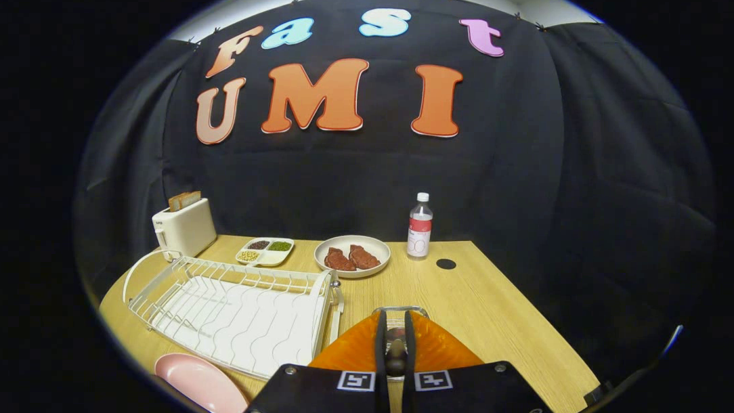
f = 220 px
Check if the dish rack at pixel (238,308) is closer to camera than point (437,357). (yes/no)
No.
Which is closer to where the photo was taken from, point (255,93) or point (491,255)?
Should be point (255,93).
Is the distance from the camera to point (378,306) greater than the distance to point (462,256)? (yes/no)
No.
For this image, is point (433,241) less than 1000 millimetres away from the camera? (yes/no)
Yes.
